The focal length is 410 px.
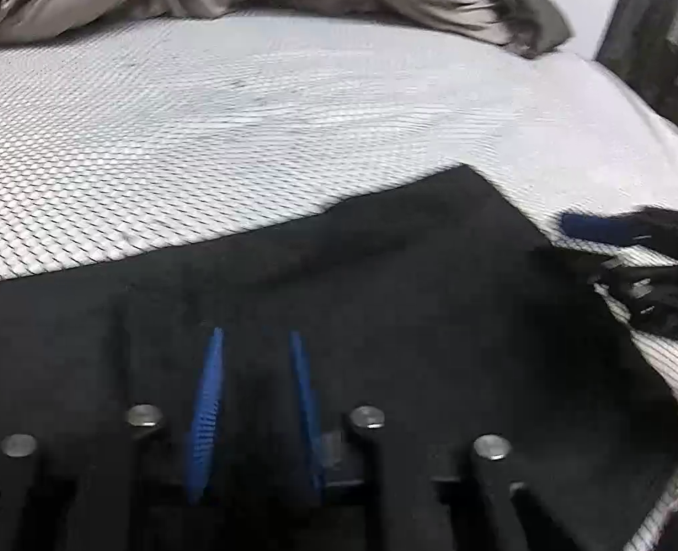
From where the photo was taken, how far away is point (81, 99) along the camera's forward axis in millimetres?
286

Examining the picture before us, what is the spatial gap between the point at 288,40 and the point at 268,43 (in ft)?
0.110

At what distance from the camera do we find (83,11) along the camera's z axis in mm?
365

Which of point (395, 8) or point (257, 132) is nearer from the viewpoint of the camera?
point (257, 132)

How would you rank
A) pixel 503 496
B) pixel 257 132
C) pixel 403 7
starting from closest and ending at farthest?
pixel 503 496 → pixel 257 132 → pixel 403 7

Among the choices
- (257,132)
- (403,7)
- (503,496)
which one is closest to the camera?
(503,496)

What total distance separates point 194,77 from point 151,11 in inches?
9.23

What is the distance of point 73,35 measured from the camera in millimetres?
386

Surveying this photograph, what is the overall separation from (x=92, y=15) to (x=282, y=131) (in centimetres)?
34.4

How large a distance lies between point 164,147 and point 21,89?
19.6 cm

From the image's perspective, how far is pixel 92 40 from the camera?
1.237ft

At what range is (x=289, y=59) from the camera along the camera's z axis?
1.380 feet

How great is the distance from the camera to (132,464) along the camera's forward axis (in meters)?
0.060

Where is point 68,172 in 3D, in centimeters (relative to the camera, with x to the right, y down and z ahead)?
(-17.7, -6.7, 22.5)

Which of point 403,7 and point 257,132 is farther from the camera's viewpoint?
point 403,7

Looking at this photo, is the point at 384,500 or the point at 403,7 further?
the point at 403,7

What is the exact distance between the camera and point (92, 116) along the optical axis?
10.78 inches

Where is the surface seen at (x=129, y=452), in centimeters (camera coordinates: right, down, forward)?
(-3.5, 3.2, 6.1)

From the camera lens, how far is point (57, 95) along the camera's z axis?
283 millimetres

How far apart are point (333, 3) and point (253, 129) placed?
0.474m

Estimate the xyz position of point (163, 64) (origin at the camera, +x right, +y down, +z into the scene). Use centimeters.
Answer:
(-17.3, -21.7, 35.7)

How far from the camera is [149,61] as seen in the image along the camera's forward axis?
1.172ft

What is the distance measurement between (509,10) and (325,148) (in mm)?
777
